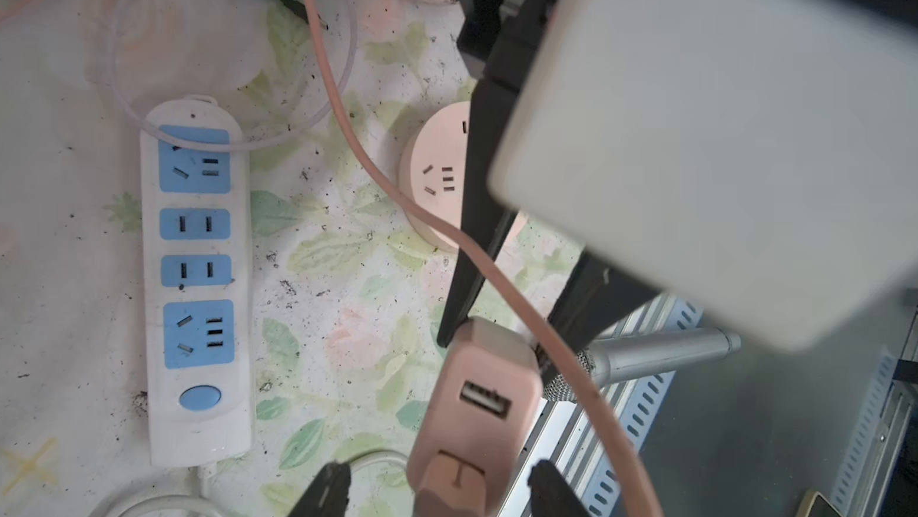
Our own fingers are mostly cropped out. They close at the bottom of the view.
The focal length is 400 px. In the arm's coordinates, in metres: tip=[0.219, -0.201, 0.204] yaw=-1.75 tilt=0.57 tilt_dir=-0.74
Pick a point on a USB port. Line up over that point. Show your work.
USB port: pixel (483, 398)
Going straight down, the gripper lands at: (436, 490)
Error right in the picture ≈ 0.013 m
Error up in the picture ≈ 0.019 m
Picture right, in the arm's axes = (cos(yaw), sin(yaw)) = (cos(-1.75), sin(-1.75)) = (-0.178, -0.984)
Picture up, in the arm's axes = (-sin(yaw), cos(yaw)) = (0.984, -0.178)
Move = error right * picture right + error up * picture up = 0.013 * (-0.178, -0.984) + 0.019 * (0.984, -0.178) = (0.016, -0.016) m
Goal = tip + move = (0.219, -0.201) + (0.016, -0.016) = (0.235, -0.217) m
Length of the move = sqrt(0.016^2 + (-0.016)^2) = 0.023 m
Lined up to begin with (within 0.02 m)? 0.023 >= 0.02, so no
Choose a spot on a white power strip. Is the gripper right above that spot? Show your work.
White power strip: pixel (192, 184)
Going straight down, the gripper lands at: (436, 490)
Error right in the picture ≈ -0.087 m
Error up in the picture ≈ 0.091 m
Picture right, in the arm's axes = (cos(yaw), sin(yaw)) = (cos(-1.75), sin(-1.75)) = (-0.178, -0.984)
Picture up, in the arm's axes = (-sin(yaw), cos(yaw)) = (0.984, -0.178)
Move = error right * picture right + error up * picture up = -0.087 * (-0.178, -0.984) + 0.091 * (0.984, -0.178) = (0.105, 0.069) m
Goal = tip + move = (0.219, -0.201) + (0.105, 0.069) = (0.324, -0.132) m
Length of the move = sqrt(0.105^2 + 0.069^2) = 0.126 m
Lined up (within 0.02 m)? 0.126 >= 0.02, so no
